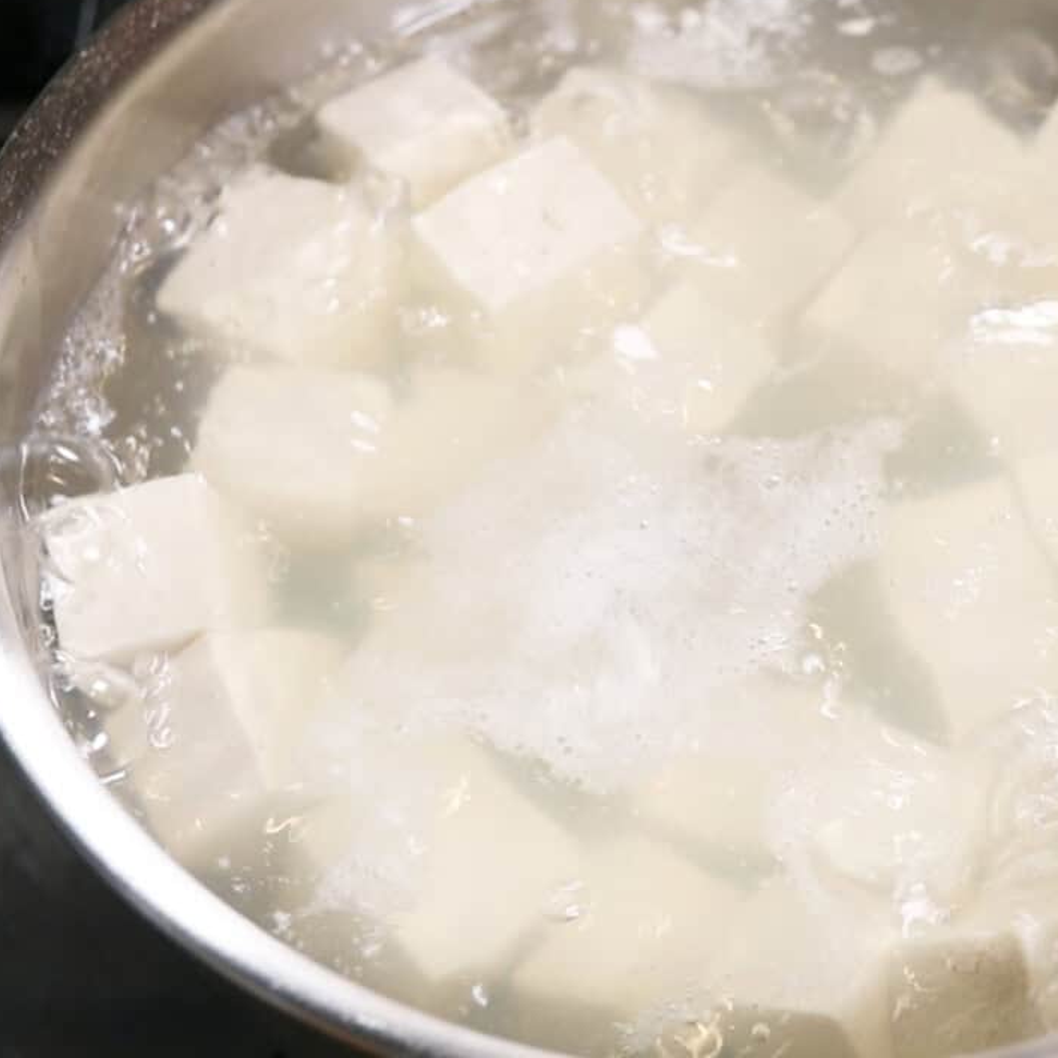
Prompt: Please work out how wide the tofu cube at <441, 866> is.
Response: Roughly 3.3 cm.

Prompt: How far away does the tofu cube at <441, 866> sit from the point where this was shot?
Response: Roughly 36.6 cm.

